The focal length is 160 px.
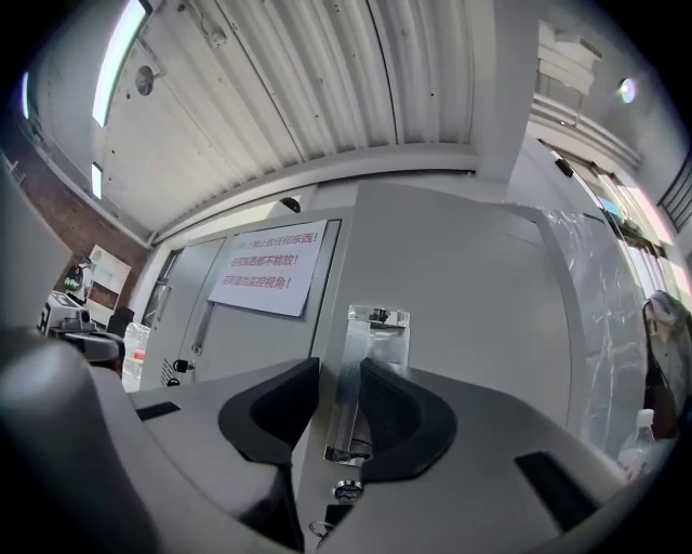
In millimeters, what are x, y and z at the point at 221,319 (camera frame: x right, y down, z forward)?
(-195, 66, 223)

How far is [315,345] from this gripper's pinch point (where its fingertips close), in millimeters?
64

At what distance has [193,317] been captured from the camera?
0.253 metres

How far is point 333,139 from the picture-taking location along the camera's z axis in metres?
0.961

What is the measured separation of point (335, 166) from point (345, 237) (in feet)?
3.381

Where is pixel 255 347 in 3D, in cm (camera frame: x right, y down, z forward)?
(-10.9, 8.7, 18.3)

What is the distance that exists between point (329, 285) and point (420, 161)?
1.085 metres

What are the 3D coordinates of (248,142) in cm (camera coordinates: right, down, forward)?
(-76.3, -110.3, 98.3)

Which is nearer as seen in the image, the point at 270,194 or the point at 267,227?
the point at 267,227

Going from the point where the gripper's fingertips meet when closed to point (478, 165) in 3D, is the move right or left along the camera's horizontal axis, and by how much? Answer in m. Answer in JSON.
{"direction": "right", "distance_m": 0.838}

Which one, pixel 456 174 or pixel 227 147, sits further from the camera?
pixel 227 147

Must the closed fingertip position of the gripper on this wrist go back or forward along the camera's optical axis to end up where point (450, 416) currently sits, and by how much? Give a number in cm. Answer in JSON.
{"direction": "back", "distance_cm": 6.5}

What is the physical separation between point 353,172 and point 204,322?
1.142 meters

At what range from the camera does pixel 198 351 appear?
0.211m

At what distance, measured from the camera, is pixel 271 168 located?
1209 millimetres

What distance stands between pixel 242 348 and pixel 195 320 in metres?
0.162

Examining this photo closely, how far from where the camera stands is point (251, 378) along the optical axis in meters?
0.067

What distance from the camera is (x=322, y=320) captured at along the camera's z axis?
0.174 m

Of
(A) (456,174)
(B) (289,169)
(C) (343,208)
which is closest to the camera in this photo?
(C) (343,208)

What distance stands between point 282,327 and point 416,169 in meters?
1.159

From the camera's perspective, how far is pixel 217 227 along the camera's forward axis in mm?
1601

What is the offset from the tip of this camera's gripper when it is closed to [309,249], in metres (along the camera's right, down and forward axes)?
(-0.039, -0.094, 0.118)

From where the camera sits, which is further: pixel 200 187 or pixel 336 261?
pixel 200 187

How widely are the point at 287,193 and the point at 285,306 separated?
1292 millimetres

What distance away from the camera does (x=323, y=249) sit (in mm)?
219

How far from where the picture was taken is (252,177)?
1310 millimetres

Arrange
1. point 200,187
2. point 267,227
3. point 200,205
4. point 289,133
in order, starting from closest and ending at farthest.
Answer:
point 267,227 → point 289,133 → point 200,187 → point 200,205
